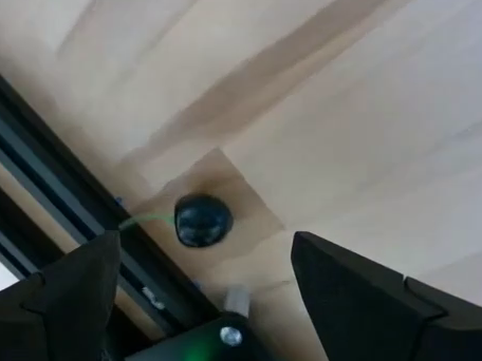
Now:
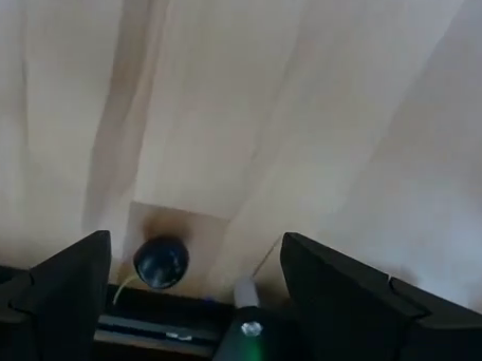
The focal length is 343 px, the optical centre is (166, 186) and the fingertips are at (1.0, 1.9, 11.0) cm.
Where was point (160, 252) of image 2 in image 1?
[207, 212]
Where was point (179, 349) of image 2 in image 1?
[137, 311]
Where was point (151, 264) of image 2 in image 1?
[192, 216]
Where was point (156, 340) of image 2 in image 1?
[130, 288]
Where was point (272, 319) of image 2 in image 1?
[248, 338]
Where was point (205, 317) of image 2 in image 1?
[187, 298]
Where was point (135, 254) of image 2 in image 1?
[181, 198]
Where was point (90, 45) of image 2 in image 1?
out of view
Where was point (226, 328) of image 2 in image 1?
[201, 323]
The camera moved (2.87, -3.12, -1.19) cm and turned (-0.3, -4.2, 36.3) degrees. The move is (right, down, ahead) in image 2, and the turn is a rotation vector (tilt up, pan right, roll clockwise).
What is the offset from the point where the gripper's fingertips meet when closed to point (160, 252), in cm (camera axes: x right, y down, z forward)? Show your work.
Match in image 1: (207, 212)
Lens distortion: small
Without the rotation = (207, 212) rotated by (0.3, 4.2, -36.3) degrees = (238, 173)
Parallax in y = 173 − 252 = -79 px
Pixels from centre = 173 − 186 = -13 px
Depth = (focal length × move down − pixels from centre × move ahead) / parallax = (343 × (-3.12) − (-13) × (-1.19)) / (-79) = (-1070.16 − 15.47) / (-79) = -1085.63 / (-79) = 13.7 cm
Right of the camera = (x − centre x) × depth / focal length = (160 − 166) × 13.7 / 343 = -0.2 cm
Down from the camera = (y − centre y) × depth / focal length = (252 − 186) × 13.7 / 343 = 2.6 cm
From the fingertips = (right, down, depth) − fingertips = (-0.2, 2.6, 13.7) − (1.0, 1.9, 11.0) = (-1.2, 0.7, 2.7) cm
Would the fingertips close on that exact spot? no
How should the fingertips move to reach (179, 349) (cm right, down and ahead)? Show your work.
Match in image 1: (137, 311)
Lens distortion: small
Without the rotation = (137, 311) rotated by (0.3, 4.2, -36.3) degrees = (240, 295)
Parallax in x = 240 − 179 = 61 px
Pixels from centre = 240 − 166 = 74 px
Depth = (focal length × move right − pixels from centre × move ahead) / parallax = (343 × 2.87 − 74 × (-1.19)) / 61 = (984.41 − (-88.06)) / 61 = 1072.47 / 61 = 17.6 cm
Right of the camera = (x − centre x) × depth / focal length = (179 − 166) × 17.6 / 343 = 0.7 cm
Down from the camera = (y − centre y) × depth / focal length = (349 − 186) × 17.6 / 343 = 8.4 cm
From the fingertips = (right, down, depth) − fingertips = (0.7, 8.4, 17.6) − (1.0, 1.9, 11.0) = (-0.3, 6.5, 6.6) cm
Would the fingertips close on that exact spot? no
